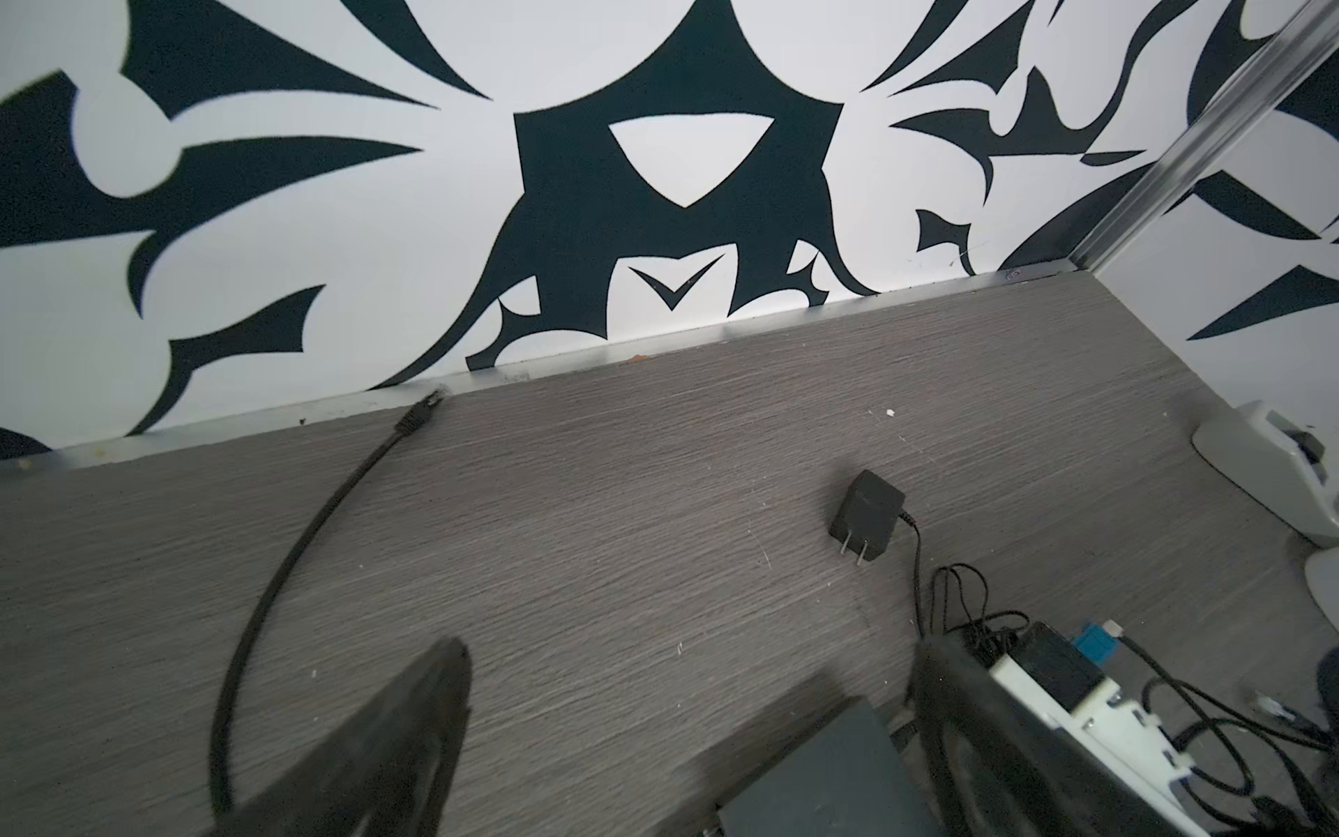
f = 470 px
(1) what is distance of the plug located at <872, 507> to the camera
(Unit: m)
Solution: 0.342 m
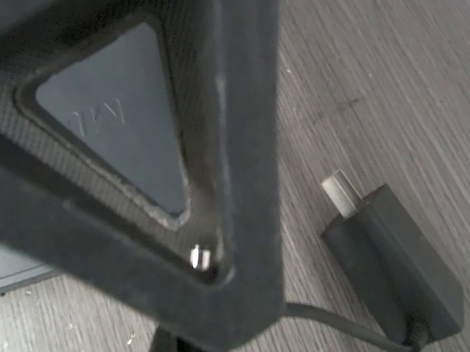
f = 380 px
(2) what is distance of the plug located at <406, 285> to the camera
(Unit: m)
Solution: 0.150 m
